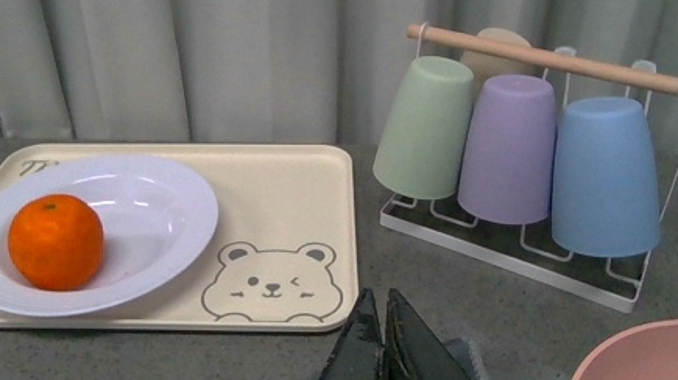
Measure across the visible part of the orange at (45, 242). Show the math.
Physical size ≈ 7.3 cm
Edge pixels: (8, 242), (103, 242)
Size in pixels = 103 − 8 = 95 px
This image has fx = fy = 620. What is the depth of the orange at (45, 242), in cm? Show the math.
Distance = focal length × physical size ÷ size in pixels = 620 × 7.3 ÷ 95 = 47.6 cm
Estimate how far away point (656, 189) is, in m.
0.462
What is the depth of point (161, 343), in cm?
48.1
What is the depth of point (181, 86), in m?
0.713
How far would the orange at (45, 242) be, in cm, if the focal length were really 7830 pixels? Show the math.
Distance = focal length × physical size ÷ size in pixels = 7830 × 7.3 ÷ 95 = 601.7 cm
